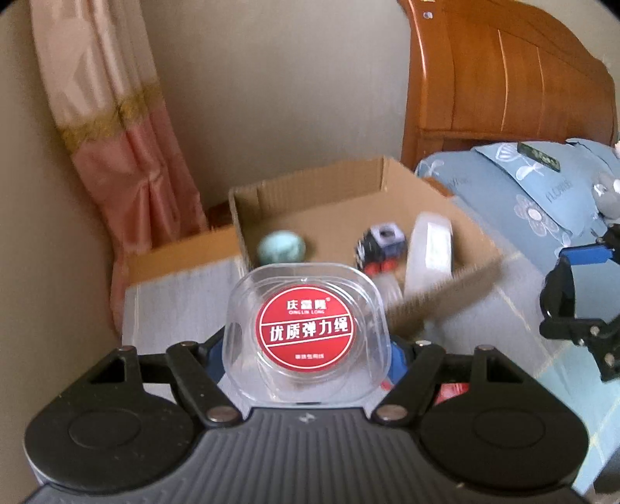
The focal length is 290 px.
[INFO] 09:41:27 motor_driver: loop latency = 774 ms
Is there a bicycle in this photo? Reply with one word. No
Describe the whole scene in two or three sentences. A black gripper holds a clear plastic container with a round red label in front of the camera. Behind it is an open cardboard box with a few small items inside. A pink curtain hangs on the left, and a bed with a brown headboard and blue bedding is on the right.
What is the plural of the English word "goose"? The plural of "goose" is "geese".
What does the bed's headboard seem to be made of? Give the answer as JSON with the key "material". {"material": "wood"}
What distance separates the spot at (428, 248) from the camera? Roughly is fine. Say it as you would aloud. Twenty-six centimetres
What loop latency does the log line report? The log line reports a loop latency of 774 ms.
